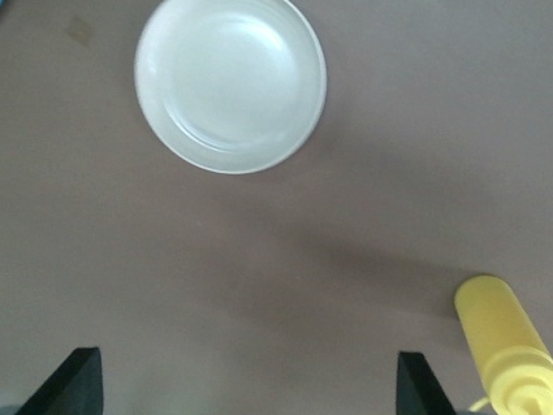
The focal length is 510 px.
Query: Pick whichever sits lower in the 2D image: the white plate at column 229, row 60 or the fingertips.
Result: The fingertips.
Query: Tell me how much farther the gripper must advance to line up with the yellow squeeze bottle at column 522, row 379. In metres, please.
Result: Approximately 0.230 m.
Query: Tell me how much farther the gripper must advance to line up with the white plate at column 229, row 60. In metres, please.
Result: Approximately 0.384 m.
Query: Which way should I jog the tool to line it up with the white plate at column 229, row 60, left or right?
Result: Left.
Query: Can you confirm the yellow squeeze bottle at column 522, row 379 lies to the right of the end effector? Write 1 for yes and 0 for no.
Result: 1
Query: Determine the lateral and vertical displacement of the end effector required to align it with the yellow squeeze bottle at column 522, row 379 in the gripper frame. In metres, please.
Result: Right: 0.206 m and down: 0.131 m.
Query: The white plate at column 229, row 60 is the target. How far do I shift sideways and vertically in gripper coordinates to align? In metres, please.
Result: Left: 0.046 m and up: 0.142 m.
